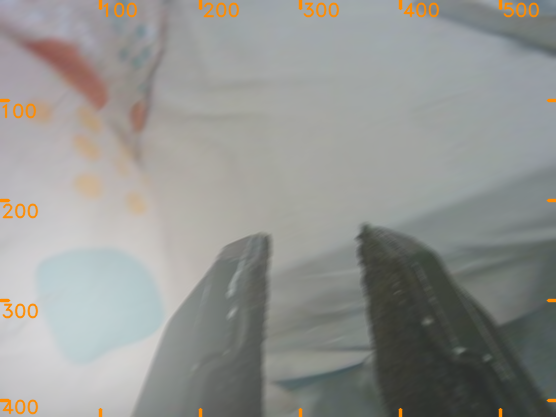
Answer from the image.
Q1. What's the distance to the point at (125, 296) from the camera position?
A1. 16.6 cm

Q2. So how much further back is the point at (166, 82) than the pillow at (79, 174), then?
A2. 21.4 cm

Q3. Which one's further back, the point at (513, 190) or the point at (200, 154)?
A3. the point at (200, 154)

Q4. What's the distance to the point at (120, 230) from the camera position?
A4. 18.4 cm

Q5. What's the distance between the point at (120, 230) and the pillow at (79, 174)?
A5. 3.7 cm

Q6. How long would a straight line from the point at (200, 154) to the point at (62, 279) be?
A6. 18.4 cm

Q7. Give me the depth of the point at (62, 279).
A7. 15.8 cm

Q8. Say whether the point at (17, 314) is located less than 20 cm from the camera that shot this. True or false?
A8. true

